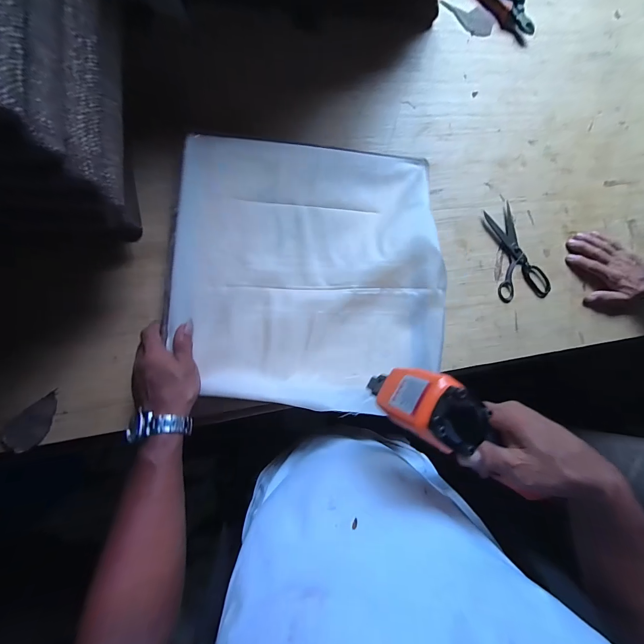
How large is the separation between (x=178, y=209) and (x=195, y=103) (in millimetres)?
198

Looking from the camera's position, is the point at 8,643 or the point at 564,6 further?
the point at 8,643

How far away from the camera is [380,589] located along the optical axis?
225mm

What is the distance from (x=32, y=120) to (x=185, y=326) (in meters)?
0.25

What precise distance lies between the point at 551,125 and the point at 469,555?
757 mm

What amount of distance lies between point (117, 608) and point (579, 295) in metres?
0.83

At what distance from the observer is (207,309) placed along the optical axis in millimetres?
448

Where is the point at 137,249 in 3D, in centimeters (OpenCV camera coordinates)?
(-28.1, -11.0, 47.5)

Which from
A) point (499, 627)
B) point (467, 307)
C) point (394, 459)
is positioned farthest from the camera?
point (467, 307)

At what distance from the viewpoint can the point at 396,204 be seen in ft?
1.62

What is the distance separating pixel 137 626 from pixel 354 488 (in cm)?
24.8

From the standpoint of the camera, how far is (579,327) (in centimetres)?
59.1

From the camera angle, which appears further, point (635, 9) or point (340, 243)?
point (635, 9)

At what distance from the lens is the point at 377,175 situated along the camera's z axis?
501 millimetres

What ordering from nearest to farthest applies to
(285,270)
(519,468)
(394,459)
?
(519,468) → (394,459) → (285,270)

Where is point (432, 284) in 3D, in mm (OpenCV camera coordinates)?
(174, -59, 488)

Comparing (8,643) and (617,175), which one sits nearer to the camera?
(617,175)

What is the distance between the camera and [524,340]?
568 millimetres

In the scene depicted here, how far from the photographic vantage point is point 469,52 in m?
0.60

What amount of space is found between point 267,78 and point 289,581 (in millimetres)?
703

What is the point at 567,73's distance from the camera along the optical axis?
0.62 m

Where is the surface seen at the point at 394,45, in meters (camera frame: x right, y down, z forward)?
(0.134, -0.512, 0.575)

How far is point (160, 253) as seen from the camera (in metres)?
0.48
